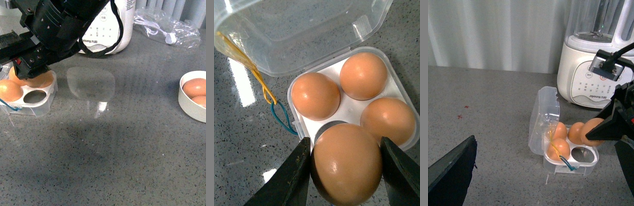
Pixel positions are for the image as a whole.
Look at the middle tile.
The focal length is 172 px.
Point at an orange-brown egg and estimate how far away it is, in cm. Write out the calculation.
Pixel: (346, 162)
Edges: (311, 164), (381, 164)
Size in pixels = 381 - 311 = 70 px
Physical size: about 3.6 cm
Depth = focal length * physical size / size in pixels = 172 * 3.6 / 70 = 8.8 cm
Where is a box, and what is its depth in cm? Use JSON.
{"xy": [353, 109], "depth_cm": 15.1}
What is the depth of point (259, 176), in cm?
18.3
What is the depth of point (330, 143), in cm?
8.7
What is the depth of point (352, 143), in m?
0.09
